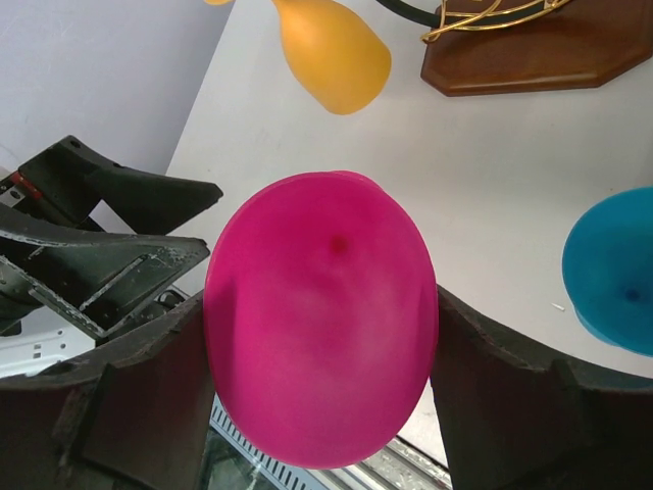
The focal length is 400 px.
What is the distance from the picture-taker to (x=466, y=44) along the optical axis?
441 mm

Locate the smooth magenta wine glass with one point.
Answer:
(321,276)

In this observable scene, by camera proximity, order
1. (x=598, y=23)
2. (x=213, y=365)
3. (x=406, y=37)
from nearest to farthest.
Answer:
(x=213, y=365) < (x=598, y=23) < (x=406, y=37)

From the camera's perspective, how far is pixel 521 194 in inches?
15.32

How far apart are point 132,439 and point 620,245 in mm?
236

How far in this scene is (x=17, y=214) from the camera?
21.7 cm

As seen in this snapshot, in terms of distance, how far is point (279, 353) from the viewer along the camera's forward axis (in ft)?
0.39

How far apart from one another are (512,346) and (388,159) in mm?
412

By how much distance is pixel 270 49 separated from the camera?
641mm

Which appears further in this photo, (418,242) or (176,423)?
(418,242)

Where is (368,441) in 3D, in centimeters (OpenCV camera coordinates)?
(1.2, 5.9, 11.9)

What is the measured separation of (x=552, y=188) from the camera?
0.38 meters

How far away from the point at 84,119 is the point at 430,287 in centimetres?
72.5

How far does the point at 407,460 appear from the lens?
393mm

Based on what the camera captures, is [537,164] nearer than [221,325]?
No

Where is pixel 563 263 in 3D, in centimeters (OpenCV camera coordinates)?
(12.6, 1.0, 21.3)

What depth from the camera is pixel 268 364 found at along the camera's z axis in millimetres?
119
